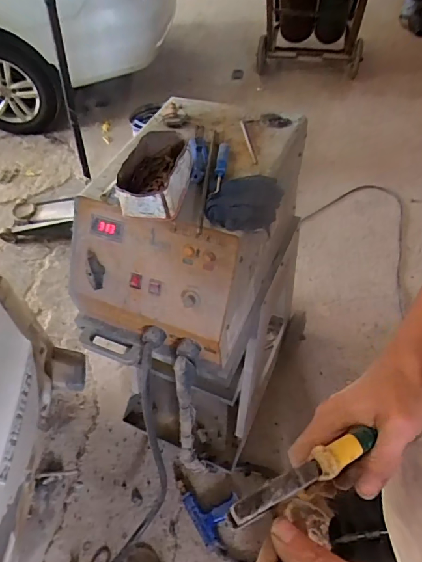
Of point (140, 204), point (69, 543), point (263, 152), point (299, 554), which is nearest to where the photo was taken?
point (299, 554)

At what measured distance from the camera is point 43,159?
2.32 meters

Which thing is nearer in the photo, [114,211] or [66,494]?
[114,211]

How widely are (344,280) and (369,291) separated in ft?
0.38

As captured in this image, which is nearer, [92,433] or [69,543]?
[69,543]

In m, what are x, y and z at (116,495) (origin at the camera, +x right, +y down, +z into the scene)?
(-0.310, 0.702, 1.306)

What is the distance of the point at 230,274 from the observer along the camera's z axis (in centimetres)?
71.4

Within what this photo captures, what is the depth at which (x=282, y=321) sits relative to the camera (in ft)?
4.93

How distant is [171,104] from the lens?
897mm

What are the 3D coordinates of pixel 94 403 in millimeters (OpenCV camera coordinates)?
(-440, 462, 1505)

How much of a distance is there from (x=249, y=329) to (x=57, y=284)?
1.29 m

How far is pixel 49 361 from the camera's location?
1.09 m

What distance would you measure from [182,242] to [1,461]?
52.2 cm

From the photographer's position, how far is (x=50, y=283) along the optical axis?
1.88m

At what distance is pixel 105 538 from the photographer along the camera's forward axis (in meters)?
1.24

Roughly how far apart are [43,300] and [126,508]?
984 millimetres

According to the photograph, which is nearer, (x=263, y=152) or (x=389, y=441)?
(x=389, y=441)

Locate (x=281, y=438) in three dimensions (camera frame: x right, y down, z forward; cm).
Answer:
(24.7, 55.2, 139.6)

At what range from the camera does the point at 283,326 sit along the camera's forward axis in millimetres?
1455

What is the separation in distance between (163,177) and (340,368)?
110.2 centimetres

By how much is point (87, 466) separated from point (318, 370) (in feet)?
2.90

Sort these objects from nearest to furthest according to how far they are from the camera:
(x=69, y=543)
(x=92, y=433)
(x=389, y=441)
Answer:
(x=389, y=441) → (x=69, y=543) → (x=92, y=433)

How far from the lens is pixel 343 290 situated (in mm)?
1725
